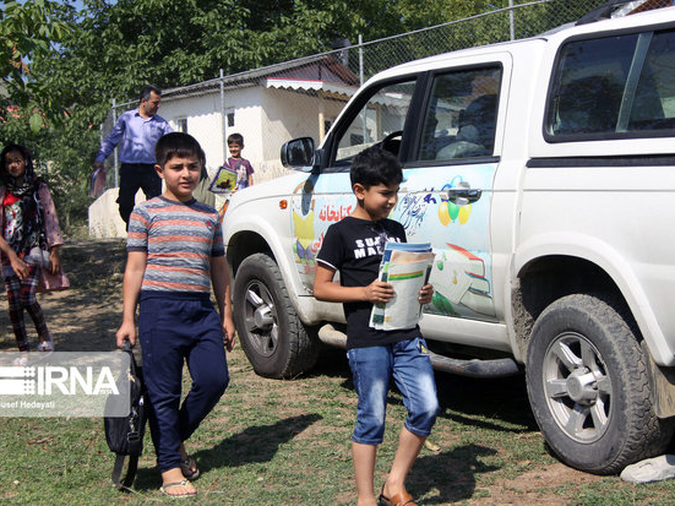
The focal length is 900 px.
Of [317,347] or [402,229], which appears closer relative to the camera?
[402,229]

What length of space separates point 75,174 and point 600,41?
3698cm

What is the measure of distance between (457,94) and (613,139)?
1272 millimetres

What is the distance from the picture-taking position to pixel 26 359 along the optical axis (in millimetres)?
6806

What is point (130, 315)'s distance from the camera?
4.32 metres

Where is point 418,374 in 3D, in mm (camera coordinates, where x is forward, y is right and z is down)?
(3805, 341, 511)

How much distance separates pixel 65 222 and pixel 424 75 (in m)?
37.2

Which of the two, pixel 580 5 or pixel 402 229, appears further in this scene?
pixel 580 5

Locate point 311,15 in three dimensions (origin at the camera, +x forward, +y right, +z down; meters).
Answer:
(27.97, -0.79, -7.35)

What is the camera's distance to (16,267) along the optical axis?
599cm

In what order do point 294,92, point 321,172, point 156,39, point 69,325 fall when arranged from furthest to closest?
point 156,39 > point 294,92 > point 69,325 > point 321,172

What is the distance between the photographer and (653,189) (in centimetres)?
391

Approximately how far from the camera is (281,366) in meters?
6.60

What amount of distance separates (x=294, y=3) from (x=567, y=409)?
26318 mm

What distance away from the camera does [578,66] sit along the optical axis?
15.0 ft

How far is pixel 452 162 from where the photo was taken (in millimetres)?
5098

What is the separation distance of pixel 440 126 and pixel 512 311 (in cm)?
128

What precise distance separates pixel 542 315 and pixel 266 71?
1310cm

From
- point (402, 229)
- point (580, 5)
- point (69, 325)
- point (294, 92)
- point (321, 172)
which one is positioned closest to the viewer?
point (402, 229)

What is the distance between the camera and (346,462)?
187 inches

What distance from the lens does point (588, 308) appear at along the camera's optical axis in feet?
14.1

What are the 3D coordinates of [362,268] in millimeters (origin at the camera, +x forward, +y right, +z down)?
(3856, 105, 68)

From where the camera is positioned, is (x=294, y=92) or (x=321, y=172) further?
(x=294, y=92)
